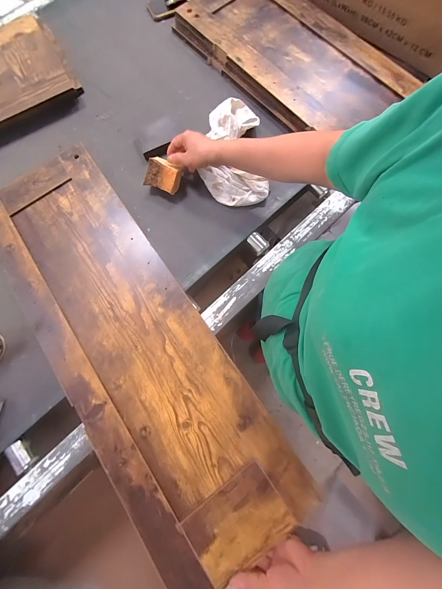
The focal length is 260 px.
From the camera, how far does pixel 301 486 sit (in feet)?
1.59

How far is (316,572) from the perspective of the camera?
0.41 meters

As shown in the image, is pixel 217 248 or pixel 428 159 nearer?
pixel 428 159

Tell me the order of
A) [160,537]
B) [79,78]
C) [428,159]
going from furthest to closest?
1. [79,78]
2. [160,537]
3. [428,159]

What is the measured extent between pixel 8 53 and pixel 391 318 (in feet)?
2.99

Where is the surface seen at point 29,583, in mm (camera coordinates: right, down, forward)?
(-684, 990, 1055)

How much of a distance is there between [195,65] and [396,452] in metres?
0.80

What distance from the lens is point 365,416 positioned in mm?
234

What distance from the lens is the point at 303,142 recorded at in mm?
368

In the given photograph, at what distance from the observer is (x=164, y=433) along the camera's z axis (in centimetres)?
48.7

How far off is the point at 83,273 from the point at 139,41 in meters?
0.62

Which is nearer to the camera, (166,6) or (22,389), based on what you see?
(22,389)

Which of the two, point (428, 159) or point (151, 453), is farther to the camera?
point (151, 453)

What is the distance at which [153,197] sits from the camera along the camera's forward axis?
1.751 feet

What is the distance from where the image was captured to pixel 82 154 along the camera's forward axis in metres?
0.52

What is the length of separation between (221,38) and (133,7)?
0.979 feet

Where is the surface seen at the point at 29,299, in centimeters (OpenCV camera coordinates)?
(-37.8, 0.3, 48.9)

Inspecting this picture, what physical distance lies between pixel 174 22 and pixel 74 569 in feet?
6.04

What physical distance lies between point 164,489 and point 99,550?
109.8 cm

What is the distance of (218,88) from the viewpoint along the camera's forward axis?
555mm

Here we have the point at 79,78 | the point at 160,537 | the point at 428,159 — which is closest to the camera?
the point at 428,159

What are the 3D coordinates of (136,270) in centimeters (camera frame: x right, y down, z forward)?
(-17.4, -5.7, 50.6)

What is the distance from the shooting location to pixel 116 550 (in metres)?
1.26
